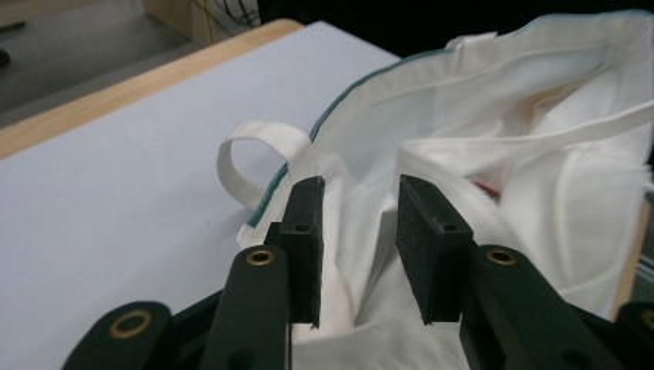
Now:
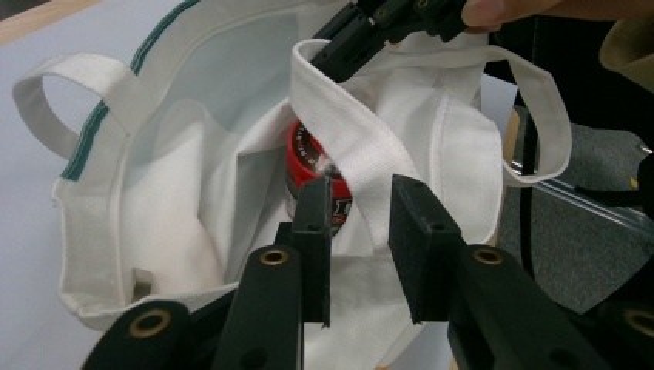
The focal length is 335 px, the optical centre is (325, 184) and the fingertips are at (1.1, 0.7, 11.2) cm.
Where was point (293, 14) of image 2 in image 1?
[434, 87]
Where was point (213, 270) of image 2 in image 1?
[346, 314]
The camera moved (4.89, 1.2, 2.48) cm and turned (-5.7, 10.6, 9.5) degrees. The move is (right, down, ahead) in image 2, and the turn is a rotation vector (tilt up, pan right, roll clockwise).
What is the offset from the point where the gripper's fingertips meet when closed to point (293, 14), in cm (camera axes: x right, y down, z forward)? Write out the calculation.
Match in image 1: (434, 87)
Lens distortion: small
Without the rotation = (434, 87) rotated by (5.7, -10.6, -9.5) degrees = (352, 42)
Shift in x = 352 - 293 = 59 px
Pixels from centre = 352 - 325 = 27 px
Depth = (focal length * move right - pixels from centre * move ahead) / shift = (335 * 4.89 - 27 * 2.48) / 59 = (1638.15 - 66.96) / 59 = 1571.19 / 59 = 26.6 cm
Right of the camera = (x - centre x) * depth / focal length = (293 - 325) * 26.6 / 335 = -2.5 cm
Down from the camera = (y - centre y) * depth / focal length = (14 - 184) * 26.6 / 335 = -13.5 cm
From the fingertips = (right, down, depth) - fingertips = (-2.5, -13.5, 26.6) - (1.1, 0.7, 11.2) = (-3.6, -14.2, 15.4) cm
Between the fingers? no
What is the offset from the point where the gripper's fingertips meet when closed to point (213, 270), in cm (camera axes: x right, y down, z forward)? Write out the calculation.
Match in image 1: (346, 314)
Lens distortion: small
Without the rotation = (346, 314) rotated by (5.7, -10.6, -9.5) degrees = (302, 277)
Shift in x = 302 - 213 = 89 px
Pixels from centre = 302 - 325 = -23 px
Depth = (focal length * move right - pixels from centre * move ahead) / shift = (335 * 4.89 - (-23) * 2.48) / 89 = (1638.15 - (-57.04)) / 89 = 1695.19 / 89 = 19.0 cm
Right of the camera = (x - centre x) * depth / focal length = (213 - 325) * 19.0 / 335 = -6.4 cm
Down from the camera = (y - centre y) * depth / focal length = (270 - 184) * 19.0 / 335 = 4.9 cm
From the fingertips = (right, down, depth) - fingertips = (-6.4, 4.9, 19.0) - (1.1, 0.7, 11.2) = (-7.5, 4.2, 7.8) cm
Between the fingers? no
